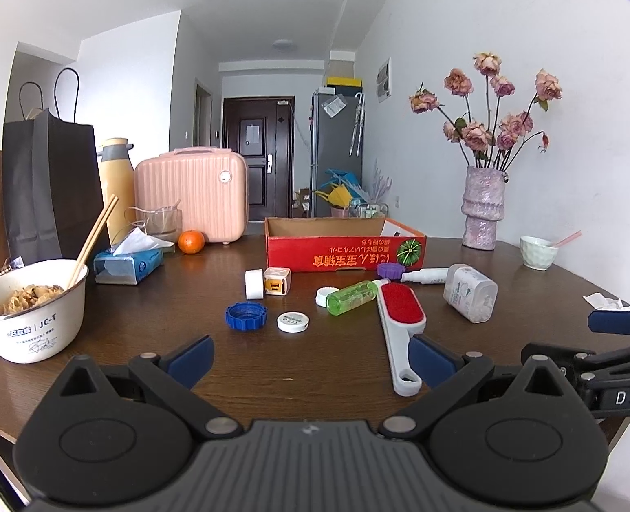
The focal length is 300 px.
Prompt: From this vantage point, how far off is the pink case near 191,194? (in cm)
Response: 71.2 cm.

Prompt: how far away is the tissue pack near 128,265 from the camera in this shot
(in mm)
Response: 477 mm.

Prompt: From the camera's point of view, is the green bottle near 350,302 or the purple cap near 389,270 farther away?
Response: The purple cap.

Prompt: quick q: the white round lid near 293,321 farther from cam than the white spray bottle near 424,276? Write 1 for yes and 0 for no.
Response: 0

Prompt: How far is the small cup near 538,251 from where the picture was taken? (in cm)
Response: 61.3 cm.

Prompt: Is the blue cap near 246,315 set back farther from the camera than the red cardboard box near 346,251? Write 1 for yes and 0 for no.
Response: 0

